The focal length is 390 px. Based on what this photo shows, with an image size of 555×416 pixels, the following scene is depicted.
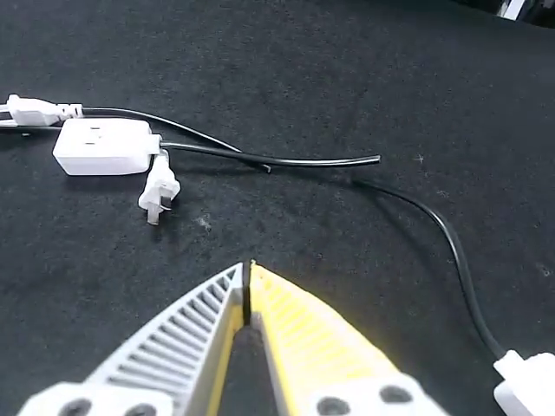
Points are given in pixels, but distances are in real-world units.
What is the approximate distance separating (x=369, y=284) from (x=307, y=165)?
0.078m

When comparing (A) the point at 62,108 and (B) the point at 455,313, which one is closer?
(B) the point at 455,313

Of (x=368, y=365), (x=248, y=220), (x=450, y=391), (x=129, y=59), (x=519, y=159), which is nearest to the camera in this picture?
(x=368, y=365)

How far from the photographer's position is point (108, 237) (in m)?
0.209

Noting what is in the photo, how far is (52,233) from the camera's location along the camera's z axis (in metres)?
0.209

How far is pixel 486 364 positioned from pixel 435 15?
0.296 metres

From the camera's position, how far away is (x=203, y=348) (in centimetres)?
9.0

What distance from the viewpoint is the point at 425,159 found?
252mm

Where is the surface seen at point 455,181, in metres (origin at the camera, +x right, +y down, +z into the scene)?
(0.115, -0.014, 0.242)

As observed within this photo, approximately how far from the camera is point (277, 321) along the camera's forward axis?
0.327 ft

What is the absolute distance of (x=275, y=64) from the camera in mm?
298

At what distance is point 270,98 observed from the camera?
0.277 meters

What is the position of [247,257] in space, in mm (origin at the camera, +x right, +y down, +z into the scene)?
(-11, 28, 206)

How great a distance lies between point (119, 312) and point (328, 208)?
0.122 m

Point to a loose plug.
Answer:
(159, 186)

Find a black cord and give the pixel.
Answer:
(304, 163)

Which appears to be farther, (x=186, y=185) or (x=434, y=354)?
(x=186, y=185)

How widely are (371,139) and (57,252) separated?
7.74 inches

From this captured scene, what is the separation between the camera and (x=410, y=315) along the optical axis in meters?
0.194
